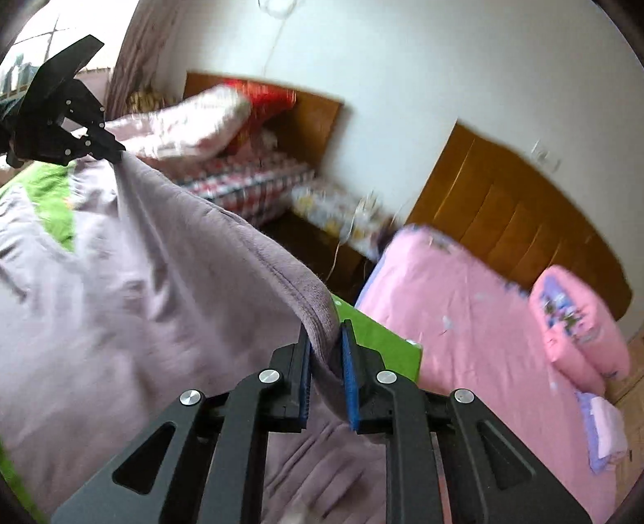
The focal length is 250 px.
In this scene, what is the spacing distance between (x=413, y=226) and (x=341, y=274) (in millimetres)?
422

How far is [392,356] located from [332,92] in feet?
4.815

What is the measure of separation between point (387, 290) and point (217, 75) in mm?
1960

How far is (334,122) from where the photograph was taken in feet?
4.356

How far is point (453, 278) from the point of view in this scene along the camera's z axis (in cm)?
84.5

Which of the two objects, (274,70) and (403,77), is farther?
(274,70)

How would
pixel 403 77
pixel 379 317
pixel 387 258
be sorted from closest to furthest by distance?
pixel 379 317 < pixel 387 258 < pixel 403 77

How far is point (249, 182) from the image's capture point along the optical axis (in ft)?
3.499

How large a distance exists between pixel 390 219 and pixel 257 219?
0.695 meters

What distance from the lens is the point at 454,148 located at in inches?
41.90

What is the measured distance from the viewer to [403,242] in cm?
101.0

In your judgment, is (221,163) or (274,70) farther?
(274,70)

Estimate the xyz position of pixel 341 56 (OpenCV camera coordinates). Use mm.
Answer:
(118, -1215, 1147)

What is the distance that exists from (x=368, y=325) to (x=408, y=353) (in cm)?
8.3

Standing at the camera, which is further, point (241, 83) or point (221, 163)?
point (241, 83)

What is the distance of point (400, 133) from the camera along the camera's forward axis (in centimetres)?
123.3

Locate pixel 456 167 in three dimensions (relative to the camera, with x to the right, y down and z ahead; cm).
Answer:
(67.1, -47.1, 108.8)

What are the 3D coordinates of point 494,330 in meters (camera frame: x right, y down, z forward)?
(0.562, 0.221, 0.675)

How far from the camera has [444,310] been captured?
2.186 ft

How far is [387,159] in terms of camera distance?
132.7cm

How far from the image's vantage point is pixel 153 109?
145.5 centimetres

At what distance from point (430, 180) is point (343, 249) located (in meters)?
0.583

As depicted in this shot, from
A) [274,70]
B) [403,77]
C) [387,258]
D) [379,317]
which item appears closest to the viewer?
[379,317]
